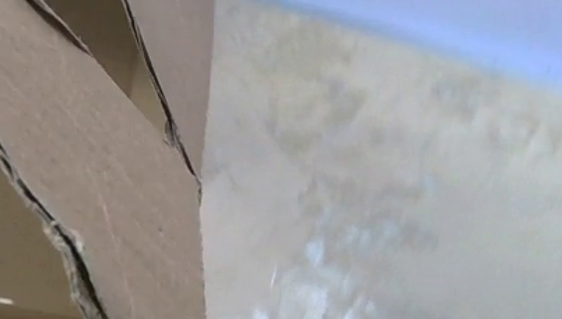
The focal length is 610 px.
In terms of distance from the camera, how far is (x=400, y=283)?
17.30 inches

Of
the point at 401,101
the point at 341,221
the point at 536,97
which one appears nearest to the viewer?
the point at 341,221

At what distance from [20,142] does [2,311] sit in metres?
0.36

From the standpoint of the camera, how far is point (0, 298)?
0.38m

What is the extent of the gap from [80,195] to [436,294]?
1.238 ft

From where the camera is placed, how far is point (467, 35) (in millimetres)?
625

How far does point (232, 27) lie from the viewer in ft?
2.54

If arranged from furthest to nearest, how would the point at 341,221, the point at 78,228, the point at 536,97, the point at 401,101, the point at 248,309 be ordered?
1. the point at 401,101
2. the point at 536,97
3. the point at 341,221
4. the point at 248,309
5. the point at 78,228

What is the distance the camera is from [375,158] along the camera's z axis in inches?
21.19

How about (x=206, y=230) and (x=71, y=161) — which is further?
(x=206, y=230)

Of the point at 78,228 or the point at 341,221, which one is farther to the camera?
the point at 341,221

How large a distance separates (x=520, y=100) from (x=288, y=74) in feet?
0.75

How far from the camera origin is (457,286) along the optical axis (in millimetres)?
428

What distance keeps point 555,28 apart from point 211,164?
1.039 feet

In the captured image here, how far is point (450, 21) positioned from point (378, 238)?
27.0cm

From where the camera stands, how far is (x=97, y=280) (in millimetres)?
78

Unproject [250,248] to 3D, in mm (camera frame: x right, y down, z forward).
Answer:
(-26, 73, 496)

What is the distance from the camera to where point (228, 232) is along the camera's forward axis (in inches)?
20.27

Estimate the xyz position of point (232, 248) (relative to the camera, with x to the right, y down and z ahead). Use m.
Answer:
(-0.041, 0.074, 0.501)

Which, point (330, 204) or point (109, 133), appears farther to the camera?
point (330, 204)

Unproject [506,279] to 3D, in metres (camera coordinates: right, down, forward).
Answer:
(0.149, 0.081, 0.423)

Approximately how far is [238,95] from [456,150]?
0.24 m

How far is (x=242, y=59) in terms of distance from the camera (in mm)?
714
